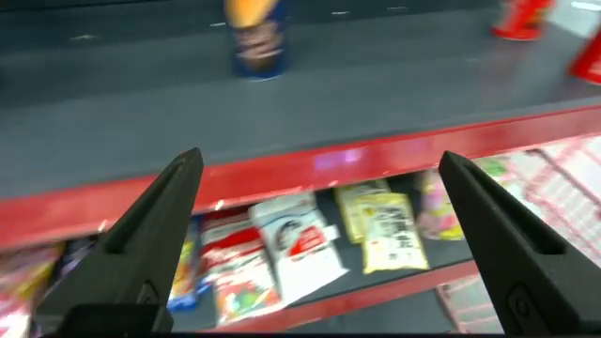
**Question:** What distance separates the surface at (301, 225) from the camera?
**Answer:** approx. 662 mm

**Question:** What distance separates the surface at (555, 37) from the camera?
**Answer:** approx. 475 mm

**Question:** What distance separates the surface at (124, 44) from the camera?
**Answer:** approx. 456 mm

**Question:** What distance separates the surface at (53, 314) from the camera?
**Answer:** approx. 61 mm

